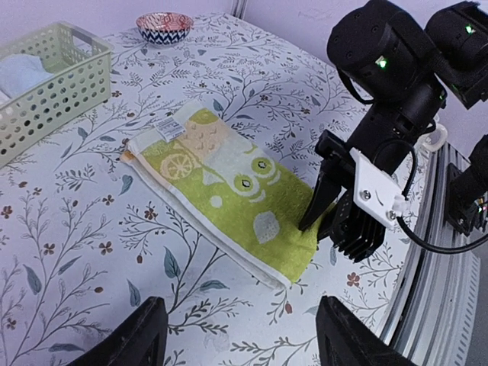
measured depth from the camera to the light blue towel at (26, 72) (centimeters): 25.1
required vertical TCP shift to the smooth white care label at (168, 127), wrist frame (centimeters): 1.0 up
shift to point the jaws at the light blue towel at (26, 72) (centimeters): 29.7 to the left / 11.1 up
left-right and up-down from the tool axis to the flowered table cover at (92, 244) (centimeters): 14.5 to the left / 6.4 down
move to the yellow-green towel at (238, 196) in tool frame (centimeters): 0.5 to the left / 5.1 down / 18.5 forward
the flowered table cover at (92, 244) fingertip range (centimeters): 19.2
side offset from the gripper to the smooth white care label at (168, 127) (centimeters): 9.3 to the left
